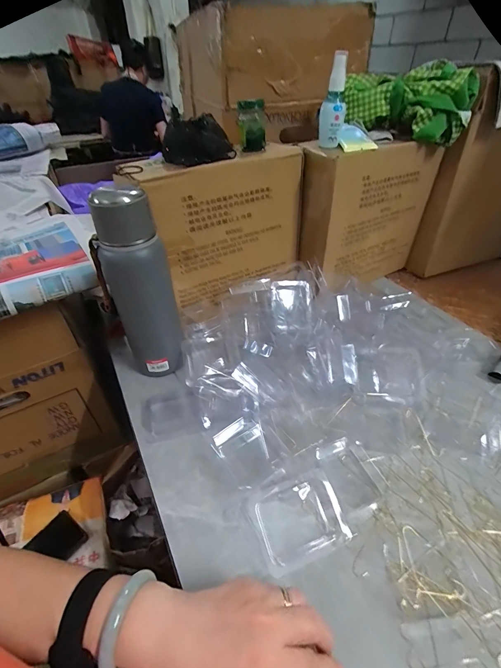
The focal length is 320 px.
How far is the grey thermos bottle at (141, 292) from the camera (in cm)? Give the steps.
Edge pixels: (112, 184), (160, 377)
True span ≈ 27.8 cm
Span in the image = √((160 − 112)² + (377 − 184)²) = 199 px
Distance = focal length × true span ÷ span in the image = 320 × 27.8 ÷ 199 = 44.7 cm
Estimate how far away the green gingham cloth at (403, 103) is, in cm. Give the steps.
Edge pixels: (345, 81), (472, 110)
True span ≈ 22.9 cm
Span in the image = √((472 − 345)² + (110 − 81)²) = 130 px
Distance = focal length × true span ÷ span in the image = 320 × 22.9 ÷ 130 = 56.4 cm
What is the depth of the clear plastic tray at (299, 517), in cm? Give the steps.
Edge pixels: (260, 538), (340, 505)
True span ≈ 9.4 cm
Span in the image = √((340 − 260)² + (538 − 505)²) = 87 px
Distance = focal length × true span ÷ span in the image = 320 × 9.4 ÷ 87 = 34.6 cm
